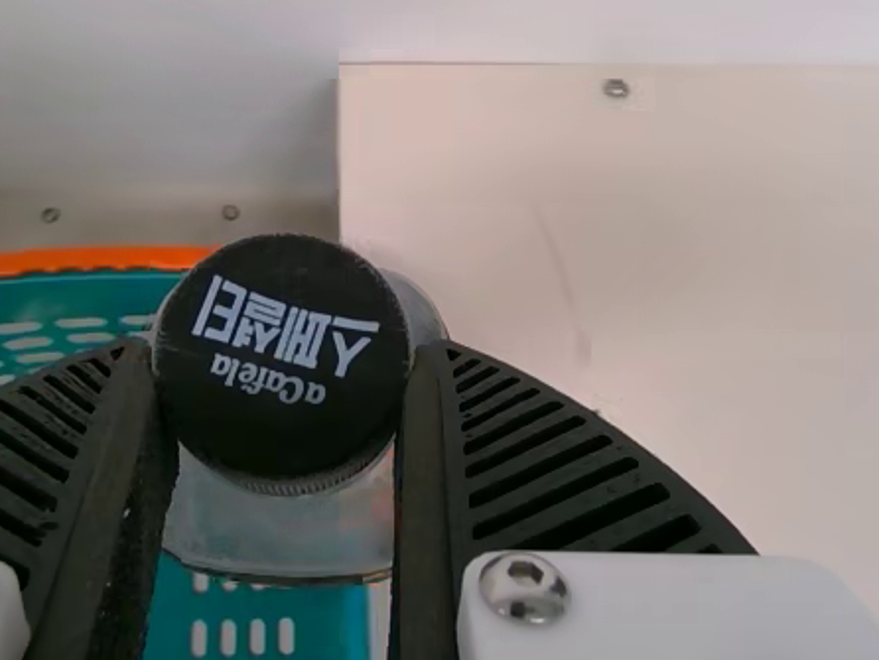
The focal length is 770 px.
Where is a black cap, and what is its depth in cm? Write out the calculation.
Pixel: (284, 333)
Edge pixels: (281, 235), (281, 491)
Apparent size = 491 − 235 = 256 px
Real size ≈ 3.9 cm
Depth = focal length × real size / apparent size = 770 × 3.9 / 256 = 11.7 cm
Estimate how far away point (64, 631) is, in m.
0.072
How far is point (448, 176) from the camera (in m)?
0.445
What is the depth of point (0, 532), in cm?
8.2
